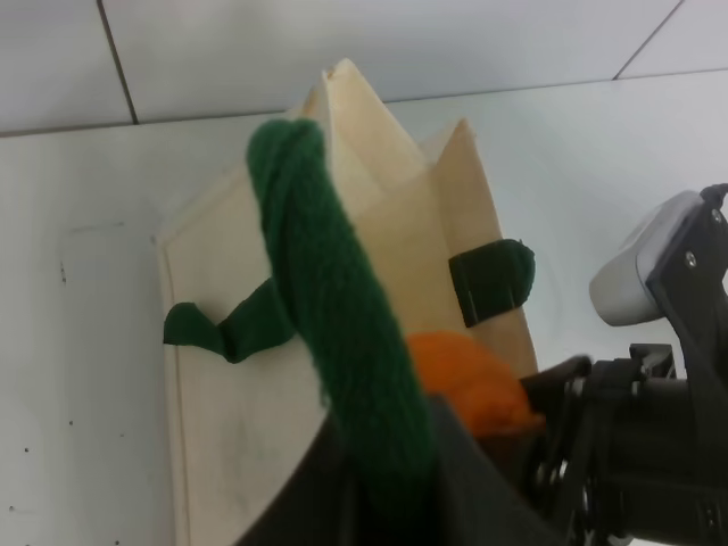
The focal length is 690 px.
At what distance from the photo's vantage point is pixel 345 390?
91 millimetres

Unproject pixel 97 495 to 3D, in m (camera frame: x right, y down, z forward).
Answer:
(-0.176, 0.141, 0.450)

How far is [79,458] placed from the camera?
1.489 ft

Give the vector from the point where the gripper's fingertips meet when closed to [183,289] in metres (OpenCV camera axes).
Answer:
(-0.129, -0.022, 0.343)

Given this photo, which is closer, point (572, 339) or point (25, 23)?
point (25, 23)

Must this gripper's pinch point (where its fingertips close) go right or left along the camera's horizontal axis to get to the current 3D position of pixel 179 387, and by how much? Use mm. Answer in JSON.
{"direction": "left", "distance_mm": 132}

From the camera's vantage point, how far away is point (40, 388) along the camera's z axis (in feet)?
1.512

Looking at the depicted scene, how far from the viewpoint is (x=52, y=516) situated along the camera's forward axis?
44.3 cm

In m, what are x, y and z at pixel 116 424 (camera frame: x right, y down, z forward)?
(-0.169, 0.098, 0.462)

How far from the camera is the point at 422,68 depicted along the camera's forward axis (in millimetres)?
520

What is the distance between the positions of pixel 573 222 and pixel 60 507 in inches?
16.73

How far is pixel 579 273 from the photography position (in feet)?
1.798

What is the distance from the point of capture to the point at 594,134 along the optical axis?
583mm

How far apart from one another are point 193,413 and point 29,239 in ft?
0.564

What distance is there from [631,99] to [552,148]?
9.0 cm

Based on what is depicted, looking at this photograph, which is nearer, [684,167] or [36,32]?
[36,32]

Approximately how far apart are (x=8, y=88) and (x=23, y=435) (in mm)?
223

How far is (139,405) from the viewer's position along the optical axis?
46.7 cm

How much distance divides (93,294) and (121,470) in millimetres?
121

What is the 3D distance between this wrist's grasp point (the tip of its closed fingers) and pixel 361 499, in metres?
0.031

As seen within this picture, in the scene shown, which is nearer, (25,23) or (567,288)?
(25,23)

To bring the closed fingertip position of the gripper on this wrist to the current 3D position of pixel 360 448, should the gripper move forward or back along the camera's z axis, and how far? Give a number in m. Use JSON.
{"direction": "back", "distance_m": 0.032}

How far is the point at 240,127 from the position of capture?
0.529 meters

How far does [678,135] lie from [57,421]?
0.535 metres

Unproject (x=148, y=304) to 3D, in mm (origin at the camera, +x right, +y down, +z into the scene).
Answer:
(-155, 19, 485)
